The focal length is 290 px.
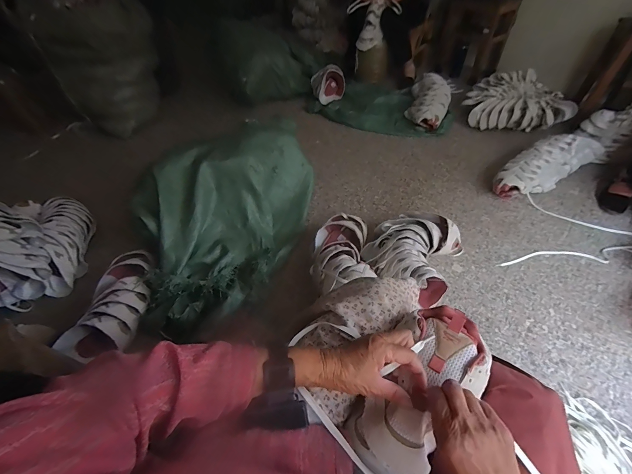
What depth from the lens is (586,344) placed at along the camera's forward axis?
0.81 m

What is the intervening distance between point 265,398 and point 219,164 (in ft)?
2.85

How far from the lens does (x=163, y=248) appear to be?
0.93m

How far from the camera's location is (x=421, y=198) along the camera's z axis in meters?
1.25

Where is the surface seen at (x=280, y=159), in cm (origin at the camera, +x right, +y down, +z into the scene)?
(-14.2, -30.8, 114.8)

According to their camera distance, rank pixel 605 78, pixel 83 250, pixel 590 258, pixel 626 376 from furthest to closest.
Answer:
pixel 605 78 > pixel 83 250 > pixel 590 258 > pixel 626 376

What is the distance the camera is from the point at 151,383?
296 mm

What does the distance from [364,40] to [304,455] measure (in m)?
2.09

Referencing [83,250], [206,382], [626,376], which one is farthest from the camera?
[83,250]

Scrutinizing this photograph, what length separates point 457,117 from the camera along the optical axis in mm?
1583

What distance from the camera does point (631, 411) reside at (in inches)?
27.86

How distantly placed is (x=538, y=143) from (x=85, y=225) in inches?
74.35

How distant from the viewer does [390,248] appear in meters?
0.93

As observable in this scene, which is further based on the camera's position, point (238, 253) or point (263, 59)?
point (263, 59)

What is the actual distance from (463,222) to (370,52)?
133.5 cm

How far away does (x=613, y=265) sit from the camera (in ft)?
3.22

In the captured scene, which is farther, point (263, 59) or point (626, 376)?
point (263, 59)

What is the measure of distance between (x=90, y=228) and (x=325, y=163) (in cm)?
103.2

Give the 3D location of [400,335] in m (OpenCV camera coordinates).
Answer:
(0.111, 0.130, 0.382)

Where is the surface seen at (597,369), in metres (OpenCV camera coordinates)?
(0.752, 0.354, 0.775)

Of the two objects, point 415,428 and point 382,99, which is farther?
point 382,99

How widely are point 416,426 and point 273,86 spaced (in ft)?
5.90

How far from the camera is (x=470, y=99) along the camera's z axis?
1.65m
